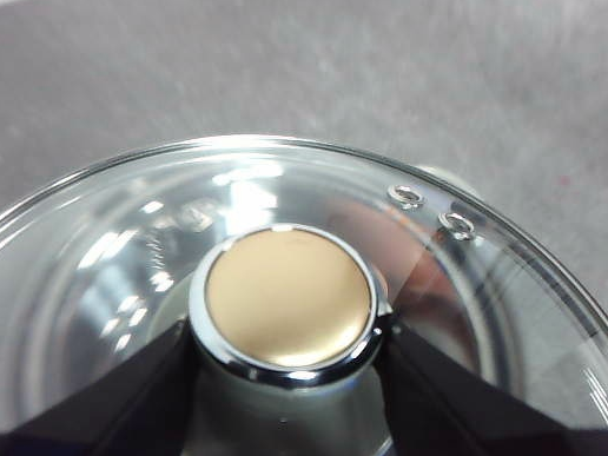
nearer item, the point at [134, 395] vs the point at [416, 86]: the point at [134, 395]
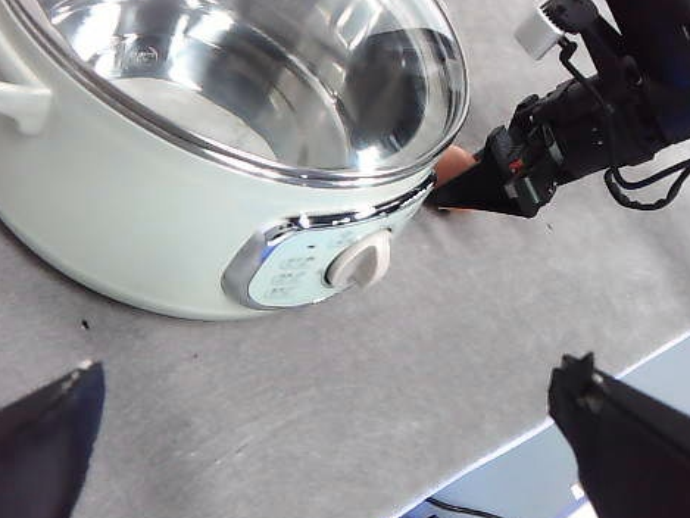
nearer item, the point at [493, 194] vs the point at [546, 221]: the point at [493, 194]
